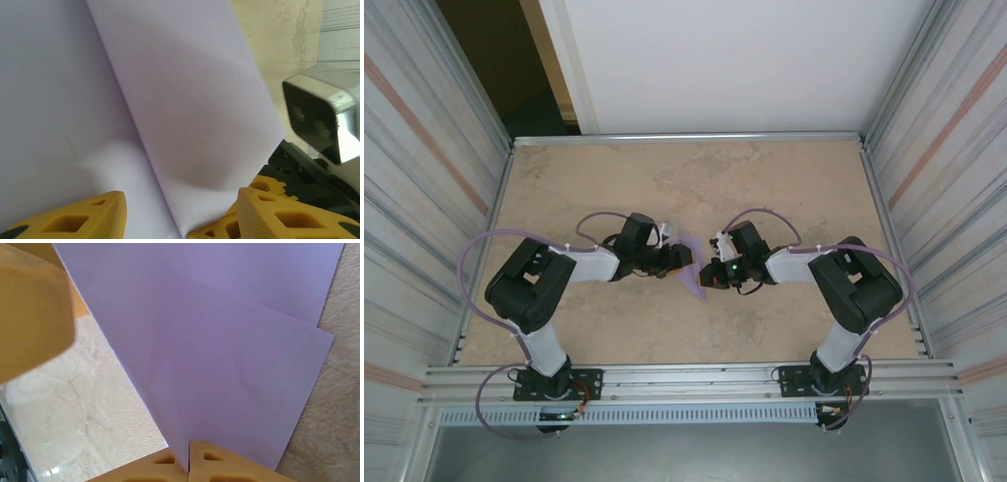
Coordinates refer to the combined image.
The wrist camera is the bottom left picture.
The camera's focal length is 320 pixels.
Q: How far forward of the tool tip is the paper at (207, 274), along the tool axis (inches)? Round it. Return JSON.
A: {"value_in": 1}
